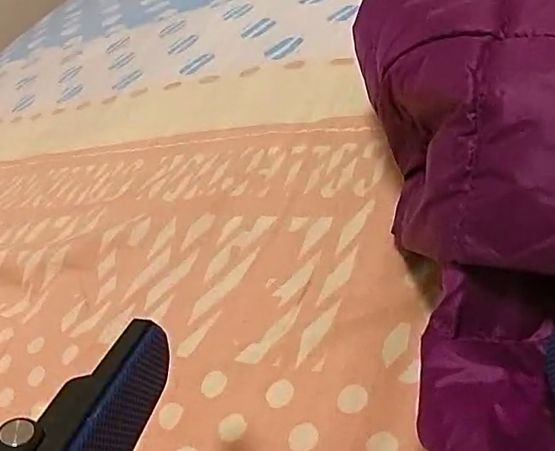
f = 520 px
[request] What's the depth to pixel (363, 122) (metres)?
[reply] About 0.265 m.
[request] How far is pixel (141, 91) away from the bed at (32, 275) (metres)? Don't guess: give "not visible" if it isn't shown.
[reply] About 0.186 m.
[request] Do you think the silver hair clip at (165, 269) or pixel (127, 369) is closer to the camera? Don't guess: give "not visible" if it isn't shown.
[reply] not visible
